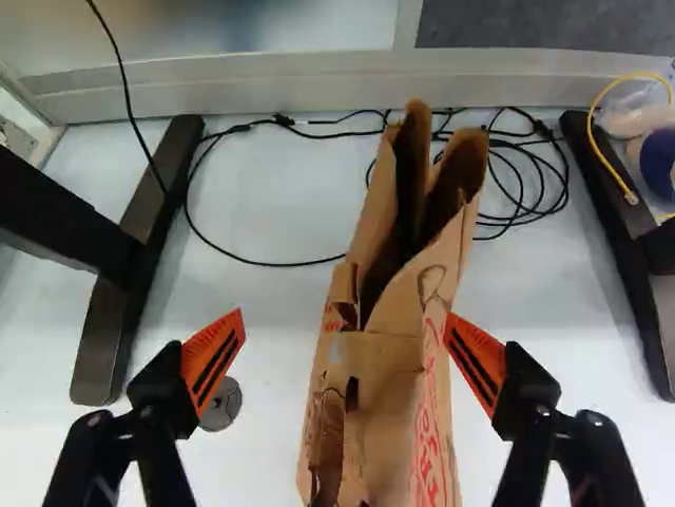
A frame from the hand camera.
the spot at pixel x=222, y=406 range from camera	15 in
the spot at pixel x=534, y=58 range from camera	20 in
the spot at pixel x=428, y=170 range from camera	6 in
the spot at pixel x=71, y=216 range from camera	12 in
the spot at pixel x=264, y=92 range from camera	22 in
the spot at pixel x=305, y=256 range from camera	19 in
